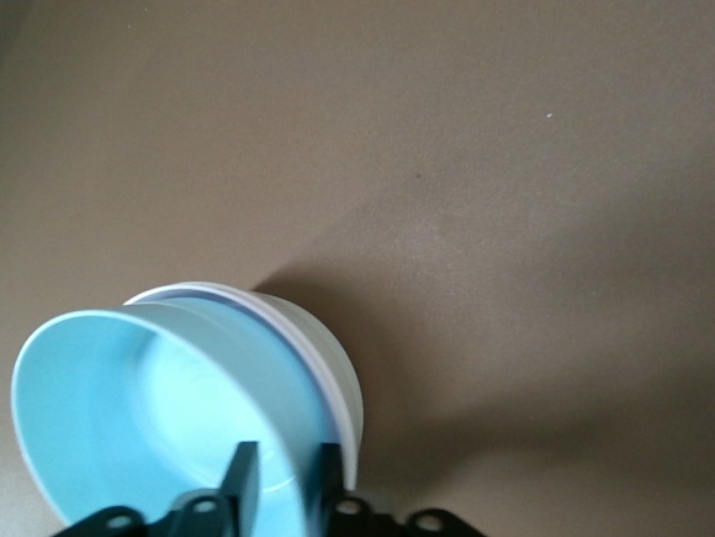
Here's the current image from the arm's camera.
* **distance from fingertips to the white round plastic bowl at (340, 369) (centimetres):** 4
